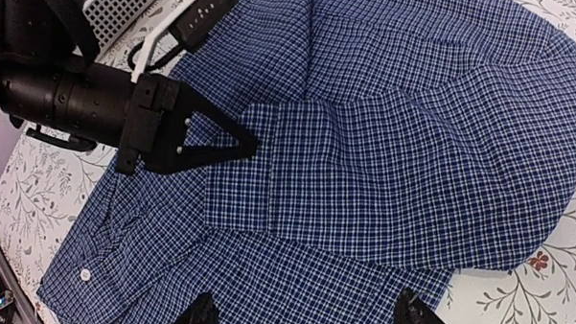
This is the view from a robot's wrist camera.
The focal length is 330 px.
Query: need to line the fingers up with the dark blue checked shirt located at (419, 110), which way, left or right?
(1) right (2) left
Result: 1
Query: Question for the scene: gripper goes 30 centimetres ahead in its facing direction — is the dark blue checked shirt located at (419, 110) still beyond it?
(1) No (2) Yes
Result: 1
